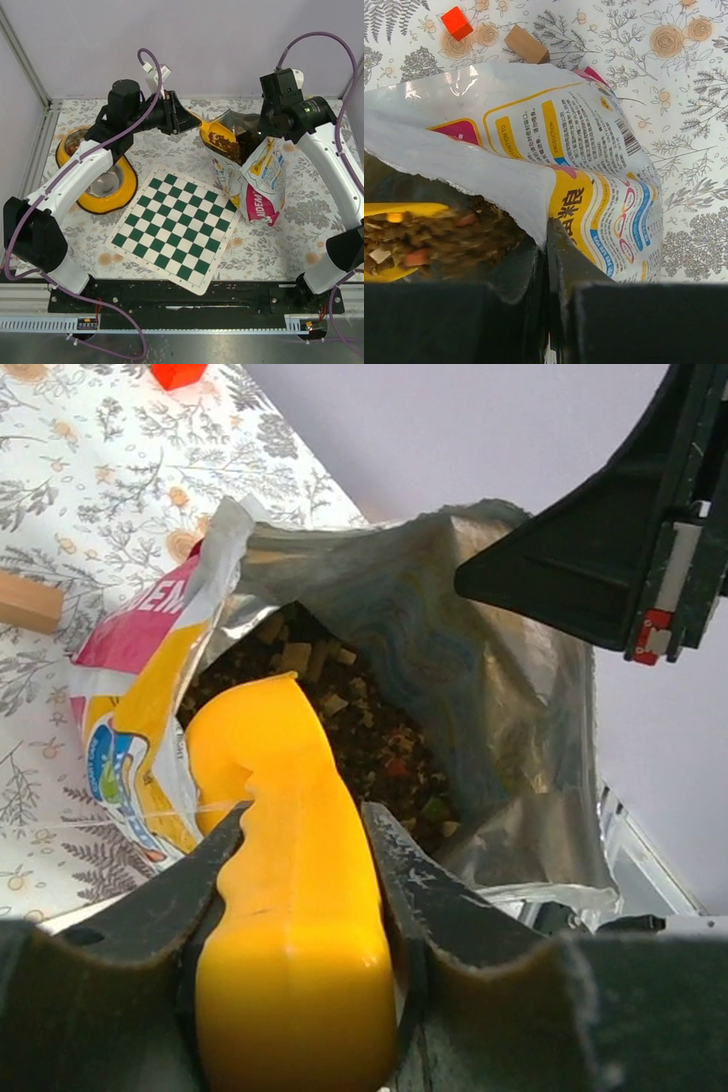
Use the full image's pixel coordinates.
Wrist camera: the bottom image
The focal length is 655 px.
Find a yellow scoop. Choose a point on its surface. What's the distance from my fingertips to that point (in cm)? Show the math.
Where the fingertips would meet: pixel (310, 817), depth ≈ 14.9 cm
Yellow scoop: pixel (288, 895), depth ≈ 8.7 cm
Ahead = object depth − fingertip depth = 8.7 − 14.9 = -6.2 cm
Right of the fingertips ≈ -0.2 cm
Down from the fingertips ≈ 0.3 cm
Straight-line distance = √(ahead² + right² + down²) = √((-6.2)² + (-0.2)² + 0.3²) = 6.2 cm
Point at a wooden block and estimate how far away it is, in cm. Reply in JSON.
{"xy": [20, 601], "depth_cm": 43.6}
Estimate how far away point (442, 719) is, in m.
0.35
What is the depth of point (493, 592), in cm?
27.8
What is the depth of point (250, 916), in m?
0.08
